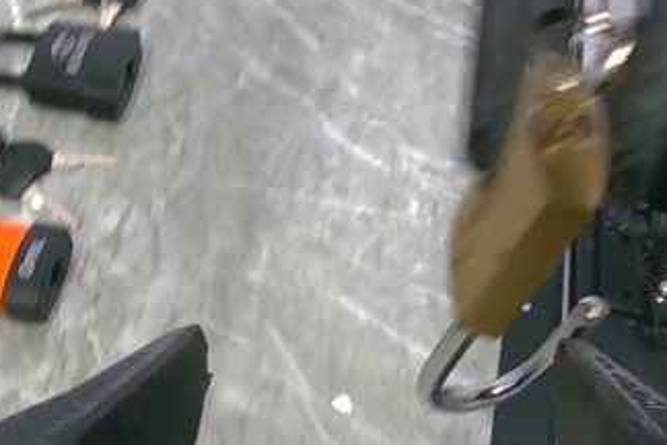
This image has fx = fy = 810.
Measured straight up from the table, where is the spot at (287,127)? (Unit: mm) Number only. 0
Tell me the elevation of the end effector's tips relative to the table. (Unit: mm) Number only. 216
